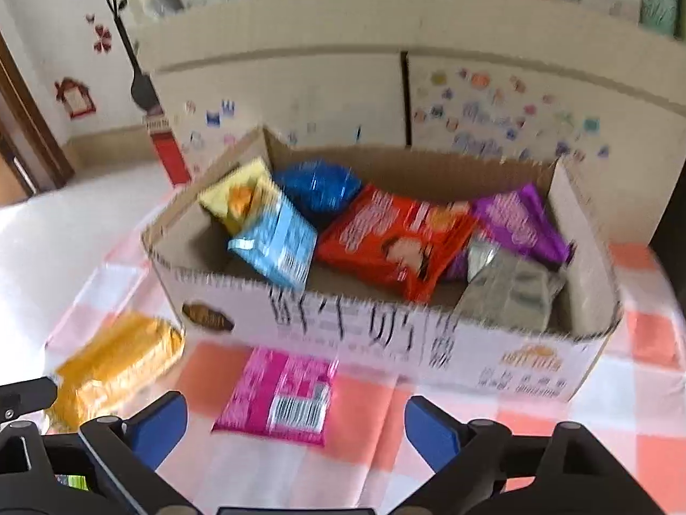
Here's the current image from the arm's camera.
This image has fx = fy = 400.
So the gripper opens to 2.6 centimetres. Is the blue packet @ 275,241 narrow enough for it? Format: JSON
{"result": false}
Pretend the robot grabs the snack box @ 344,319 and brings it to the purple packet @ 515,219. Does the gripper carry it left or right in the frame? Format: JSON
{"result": "right"}
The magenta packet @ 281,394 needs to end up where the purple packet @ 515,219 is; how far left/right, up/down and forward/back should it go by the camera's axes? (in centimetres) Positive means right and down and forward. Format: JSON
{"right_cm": 17.4, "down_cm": -12.0, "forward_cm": 2.2}
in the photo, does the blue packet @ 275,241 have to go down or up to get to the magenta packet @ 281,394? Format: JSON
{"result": "down"}
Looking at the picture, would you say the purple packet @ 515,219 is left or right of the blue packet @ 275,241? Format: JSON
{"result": "right"}
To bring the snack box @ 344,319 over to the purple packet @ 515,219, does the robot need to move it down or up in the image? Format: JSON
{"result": "up"}
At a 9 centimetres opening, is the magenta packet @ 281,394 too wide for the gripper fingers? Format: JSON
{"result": false}
